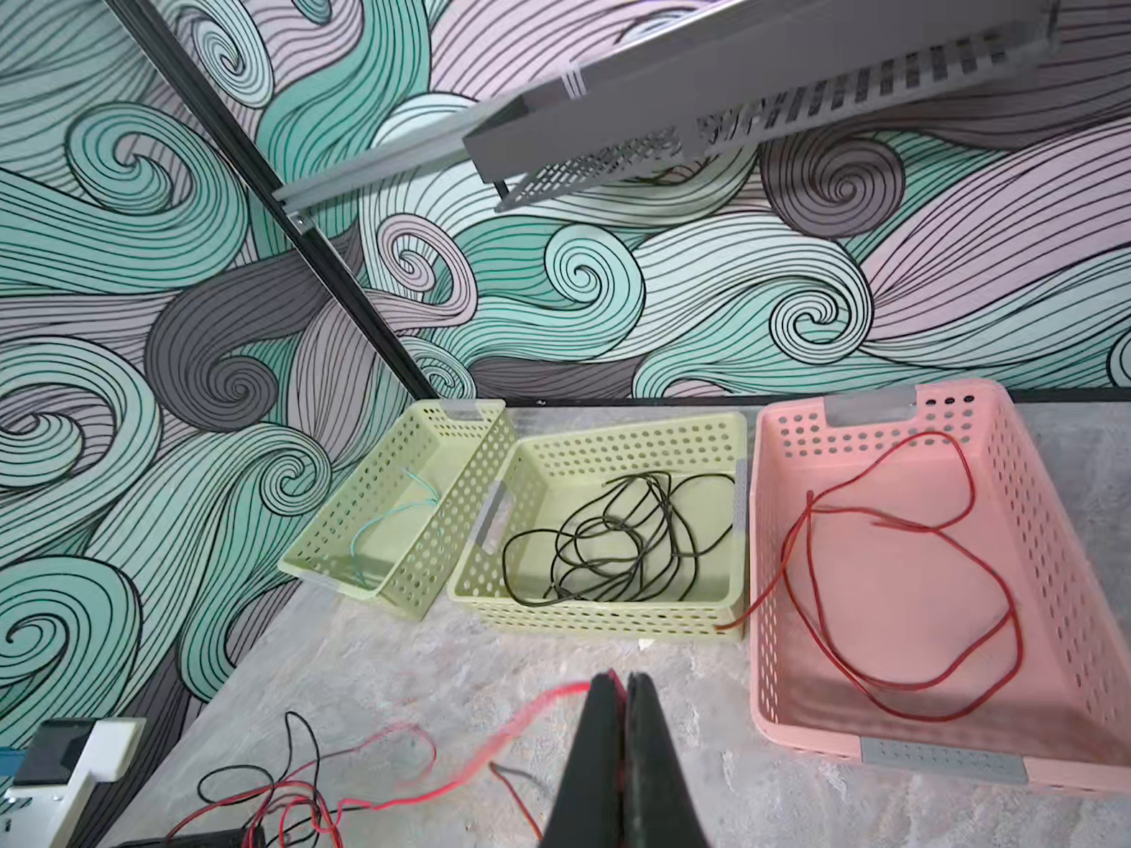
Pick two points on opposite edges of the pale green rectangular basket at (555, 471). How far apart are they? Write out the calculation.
Real size ≈ 21.9 cm
Opposite edges: (596, 633), (600, 428)
Apparent size = √((600 − 596)² + (633 − 428)²) = 205 px
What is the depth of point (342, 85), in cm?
58.5
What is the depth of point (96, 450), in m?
0.560
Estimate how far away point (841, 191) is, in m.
0.476
